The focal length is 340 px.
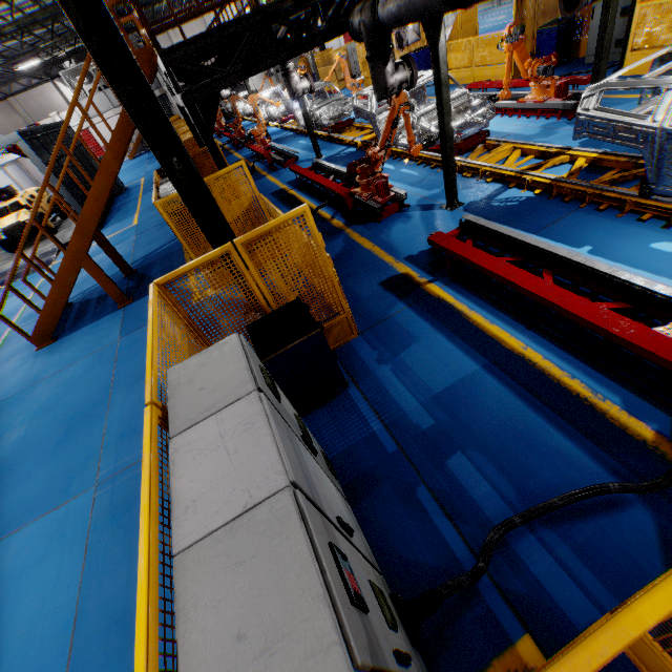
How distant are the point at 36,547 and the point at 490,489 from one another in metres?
5.80

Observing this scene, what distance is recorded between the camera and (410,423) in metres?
4.05

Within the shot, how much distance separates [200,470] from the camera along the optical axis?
5.91ft

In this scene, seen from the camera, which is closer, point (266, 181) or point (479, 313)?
point (479, 313)

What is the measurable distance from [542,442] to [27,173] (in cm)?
4972

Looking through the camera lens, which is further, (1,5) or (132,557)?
(1,5)

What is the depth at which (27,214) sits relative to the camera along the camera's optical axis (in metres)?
17.8

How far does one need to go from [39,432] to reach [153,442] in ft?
20.7

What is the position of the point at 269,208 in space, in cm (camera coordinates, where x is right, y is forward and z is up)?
(-144, 727, 276)

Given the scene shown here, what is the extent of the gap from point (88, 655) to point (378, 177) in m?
8.97

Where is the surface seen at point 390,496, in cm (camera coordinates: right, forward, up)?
(57, 354, -169)

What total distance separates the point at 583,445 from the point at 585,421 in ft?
0.93

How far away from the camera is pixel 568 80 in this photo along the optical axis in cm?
862

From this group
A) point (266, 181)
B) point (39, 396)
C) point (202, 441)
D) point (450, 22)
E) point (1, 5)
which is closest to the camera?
point (202, 441)

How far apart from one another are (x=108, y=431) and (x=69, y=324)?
558 centimetres

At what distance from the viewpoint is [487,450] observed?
3553 mm

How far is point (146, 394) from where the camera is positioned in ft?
7.68

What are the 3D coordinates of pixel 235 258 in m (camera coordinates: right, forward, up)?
(-1.18, 3.96, 0.91)

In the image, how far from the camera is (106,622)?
11.6 feet

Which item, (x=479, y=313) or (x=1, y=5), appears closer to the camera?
(x=479, y=313)

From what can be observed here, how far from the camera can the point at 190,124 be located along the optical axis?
31.0 ft

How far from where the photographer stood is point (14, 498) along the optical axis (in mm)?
5281

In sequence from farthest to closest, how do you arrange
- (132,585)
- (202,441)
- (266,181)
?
(266,181) → (132,585) → (202,441)
